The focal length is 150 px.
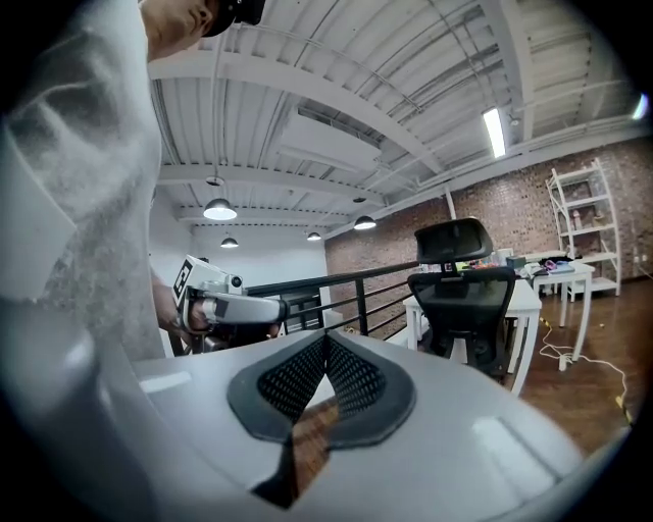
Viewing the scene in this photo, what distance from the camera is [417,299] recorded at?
77.3 centimetres

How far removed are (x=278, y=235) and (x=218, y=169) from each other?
402.2 centimetres

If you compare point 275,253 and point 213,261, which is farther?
point 275,253

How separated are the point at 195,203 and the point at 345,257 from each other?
5.34 meters

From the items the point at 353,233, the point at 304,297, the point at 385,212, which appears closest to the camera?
the point at 385,212

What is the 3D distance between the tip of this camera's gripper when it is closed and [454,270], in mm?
664

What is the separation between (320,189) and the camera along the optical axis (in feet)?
10.41

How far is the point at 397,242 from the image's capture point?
423.4cm

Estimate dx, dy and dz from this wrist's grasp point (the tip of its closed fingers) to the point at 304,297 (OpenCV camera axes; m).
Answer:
(-1.102, 1.833, 7.046)

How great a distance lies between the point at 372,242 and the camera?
4990 millimetres

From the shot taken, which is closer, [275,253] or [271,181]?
[271,181]

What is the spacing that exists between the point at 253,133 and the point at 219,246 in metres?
4.55

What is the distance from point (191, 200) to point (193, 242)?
87.23 inches

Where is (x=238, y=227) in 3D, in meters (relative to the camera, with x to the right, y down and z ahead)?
(-3.386, -1.126, 5.301)

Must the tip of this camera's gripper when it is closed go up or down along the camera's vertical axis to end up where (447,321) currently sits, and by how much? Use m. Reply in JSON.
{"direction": "down", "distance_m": 0.282}

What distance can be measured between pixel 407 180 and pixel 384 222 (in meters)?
1.69

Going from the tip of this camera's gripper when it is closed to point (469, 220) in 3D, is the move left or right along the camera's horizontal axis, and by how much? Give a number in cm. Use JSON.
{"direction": "right", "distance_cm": 54.6}

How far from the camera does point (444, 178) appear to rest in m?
2.62

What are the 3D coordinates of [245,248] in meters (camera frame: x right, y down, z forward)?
(-3.118, -0.354, 5.420)

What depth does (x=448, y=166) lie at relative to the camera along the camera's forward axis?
2702mm

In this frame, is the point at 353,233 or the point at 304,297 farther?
the point at 304,297

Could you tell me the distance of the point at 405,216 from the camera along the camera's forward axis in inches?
155.10

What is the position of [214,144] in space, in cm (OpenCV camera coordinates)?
(-165.3, -166.0, 164.5)

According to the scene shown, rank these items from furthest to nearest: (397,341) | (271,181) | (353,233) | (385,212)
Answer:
(353,233) → (385,212) → (271,181) → (397,341)

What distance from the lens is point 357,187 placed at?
146.29 inches

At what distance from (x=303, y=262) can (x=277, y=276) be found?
4.259ft

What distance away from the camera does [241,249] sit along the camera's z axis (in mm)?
5346
